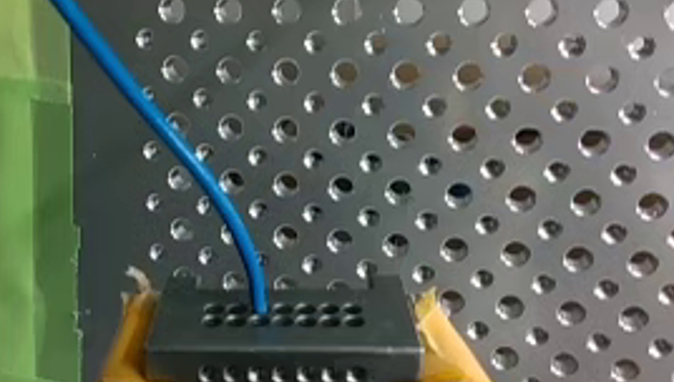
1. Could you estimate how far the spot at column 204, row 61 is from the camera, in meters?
about 0.26 m
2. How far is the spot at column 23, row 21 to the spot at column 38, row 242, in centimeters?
about 9 cm
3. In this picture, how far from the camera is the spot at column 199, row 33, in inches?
about 10 in
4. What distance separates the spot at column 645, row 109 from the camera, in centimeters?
about 25 cm
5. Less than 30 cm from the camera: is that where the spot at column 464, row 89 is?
yes
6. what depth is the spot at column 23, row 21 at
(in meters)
about 0.27 m
